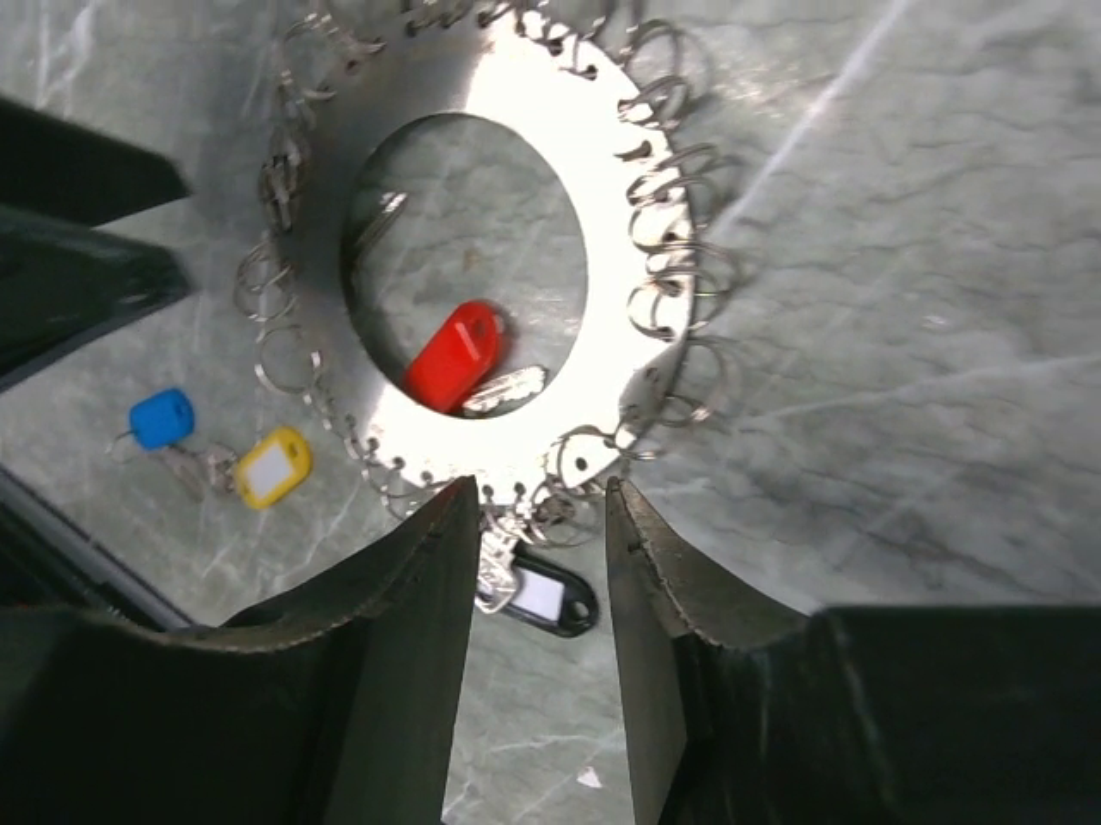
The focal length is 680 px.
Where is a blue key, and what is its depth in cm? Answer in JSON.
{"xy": [162, 420], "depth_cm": 30.1}
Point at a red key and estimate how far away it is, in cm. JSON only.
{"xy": [465, 351], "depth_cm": 19.9}
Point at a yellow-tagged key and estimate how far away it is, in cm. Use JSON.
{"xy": [277, 464], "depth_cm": 26.7}
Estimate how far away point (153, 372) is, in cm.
30.2
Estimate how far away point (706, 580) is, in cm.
8.9
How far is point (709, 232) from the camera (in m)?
0.161
